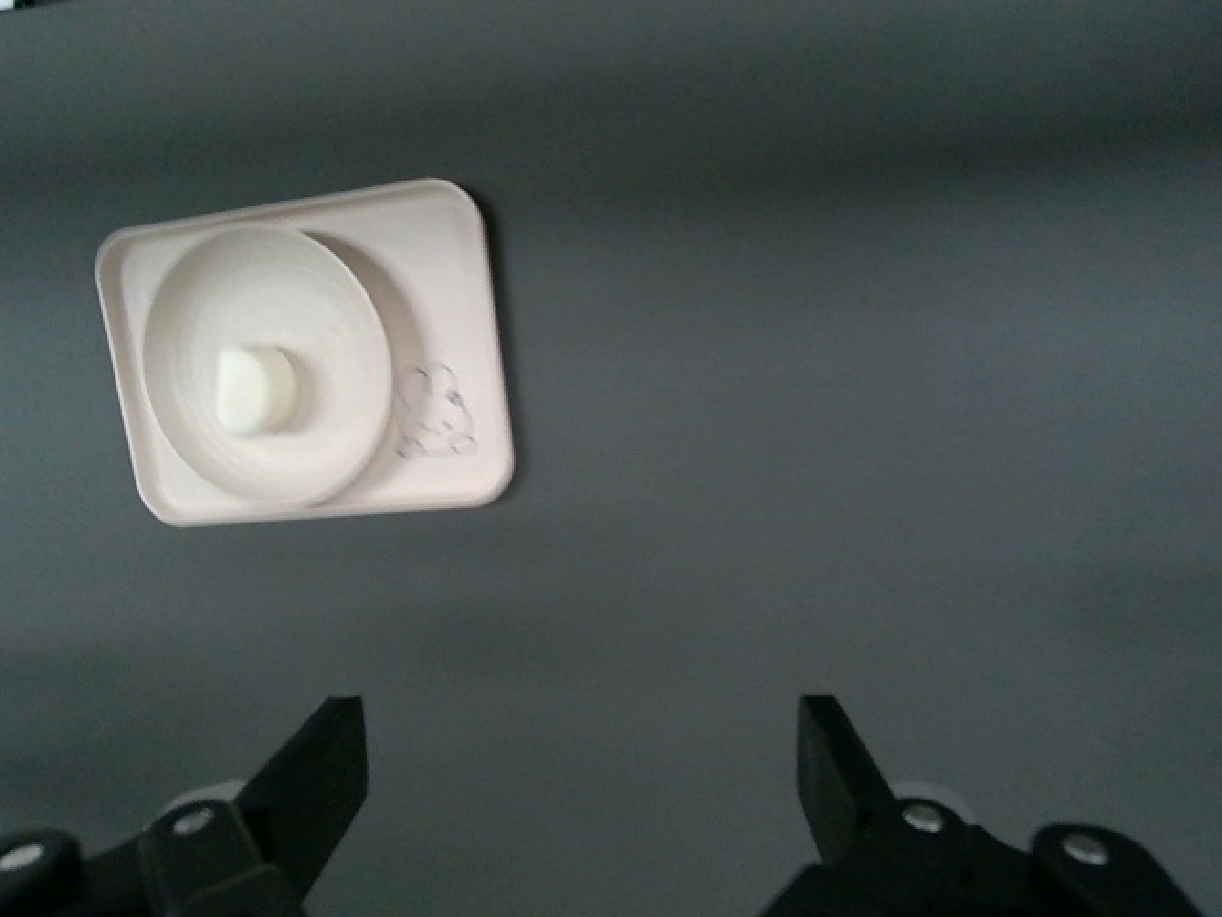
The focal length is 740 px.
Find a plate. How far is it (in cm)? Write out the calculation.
Position in the image: (256, 285)
Endpoints: (244, 496), (292, 231)
Apparent size = sqrt((292 - 244)**2 + (496 - 231)**2) = 269 px
Real size ~ 19.5 cm
Distance = focal length * real size / apparent size = 740 * 19.5 / 269 = 53.6 cm
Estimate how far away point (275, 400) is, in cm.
51.1
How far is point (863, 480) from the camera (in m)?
0.473
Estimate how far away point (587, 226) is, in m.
0.479
